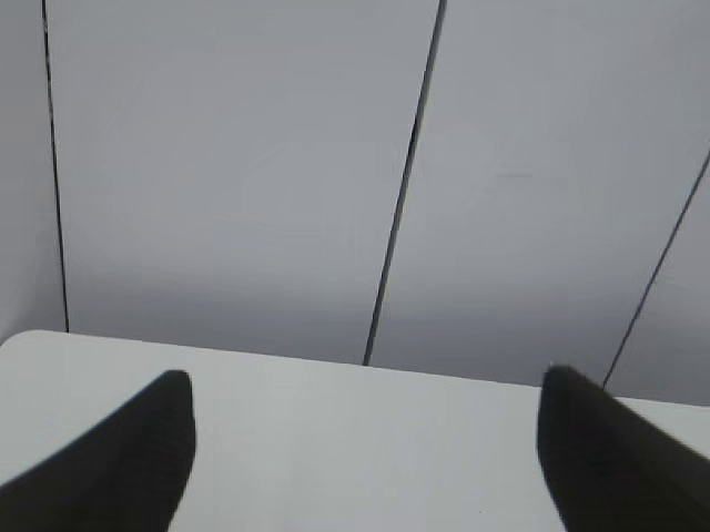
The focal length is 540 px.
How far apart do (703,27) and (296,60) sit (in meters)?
0.380

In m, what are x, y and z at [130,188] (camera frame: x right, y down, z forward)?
(-0.234, -0.061, 0.571)

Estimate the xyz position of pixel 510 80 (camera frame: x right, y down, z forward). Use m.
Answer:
(0.150, -0.162, 0.528)

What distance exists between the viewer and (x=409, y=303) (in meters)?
0.635

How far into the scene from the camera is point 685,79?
1.751 feet

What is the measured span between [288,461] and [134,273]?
27.9 centimetres

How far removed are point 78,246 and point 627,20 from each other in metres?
0.591

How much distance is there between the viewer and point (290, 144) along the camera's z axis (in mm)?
552

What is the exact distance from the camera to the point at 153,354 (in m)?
0.566

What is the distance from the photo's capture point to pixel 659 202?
59.3cm

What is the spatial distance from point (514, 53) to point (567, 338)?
34.4 centimetres

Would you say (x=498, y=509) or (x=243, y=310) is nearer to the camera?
(x=498, y=509)

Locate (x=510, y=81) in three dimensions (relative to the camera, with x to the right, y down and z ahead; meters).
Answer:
(0.150, -0.161, 0.529)

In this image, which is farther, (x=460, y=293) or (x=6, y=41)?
(x=460, y=293)

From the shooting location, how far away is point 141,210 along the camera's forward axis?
58.0 centimetres

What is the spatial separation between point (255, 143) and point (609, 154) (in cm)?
36.3

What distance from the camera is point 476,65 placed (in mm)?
521

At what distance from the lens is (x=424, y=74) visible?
0.524 m

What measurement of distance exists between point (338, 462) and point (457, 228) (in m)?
0.274

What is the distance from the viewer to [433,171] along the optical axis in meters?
0.568
